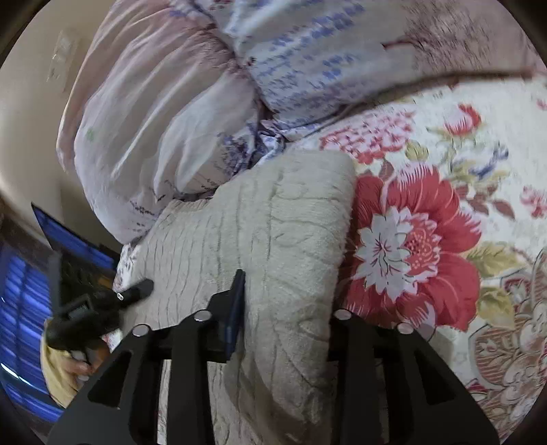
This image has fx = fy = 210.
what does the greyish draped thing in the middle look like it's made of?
it looks like it's made of soft fabric.
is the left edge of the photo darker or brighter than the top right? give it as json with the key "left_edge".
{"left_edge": "darker"}
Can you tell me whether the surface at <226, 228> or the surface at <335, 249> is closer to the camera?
The surface at <335, 249>
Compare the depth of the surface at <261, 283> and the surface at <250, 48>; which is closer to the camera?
The surface at <261, 283>
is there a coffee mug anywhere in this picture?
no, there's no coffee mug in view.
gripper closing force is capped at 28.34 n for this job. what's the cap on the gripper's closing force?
28.34 n
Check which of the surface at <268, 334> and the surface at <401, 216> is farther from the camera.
The surface at <401, 216>
